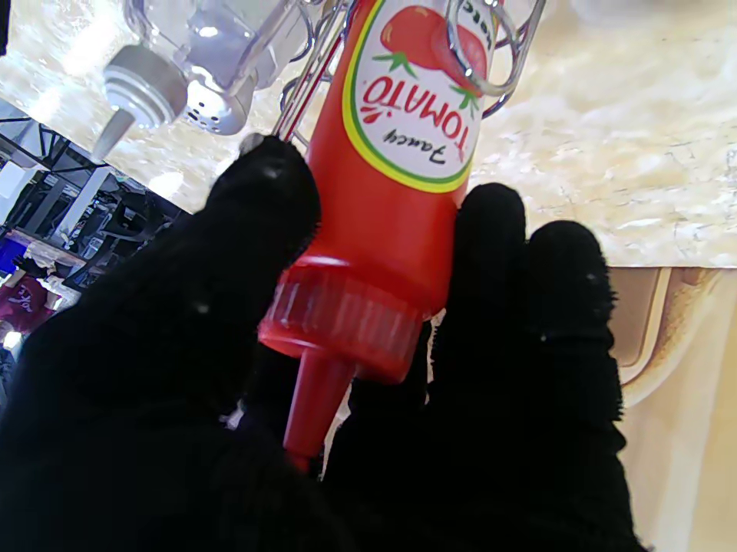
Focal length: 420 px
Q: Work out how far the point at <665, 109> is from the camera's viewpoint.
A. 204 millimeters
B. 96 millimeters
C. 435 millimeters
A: A
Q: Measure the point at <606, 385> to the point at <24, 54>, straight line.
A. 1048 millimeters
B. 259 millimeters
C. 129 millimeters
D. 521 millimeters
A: D
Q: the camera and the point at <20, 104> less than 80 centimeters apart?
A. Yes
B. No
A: A
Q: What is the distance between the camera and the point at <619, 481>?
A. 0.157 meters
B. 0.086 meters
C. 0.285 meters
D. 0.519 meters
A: B
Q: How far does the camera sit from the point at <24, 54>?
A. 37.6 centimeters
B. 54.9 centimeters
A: A
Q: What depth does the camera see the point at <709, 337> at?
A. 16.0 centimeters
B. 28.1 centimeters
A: B
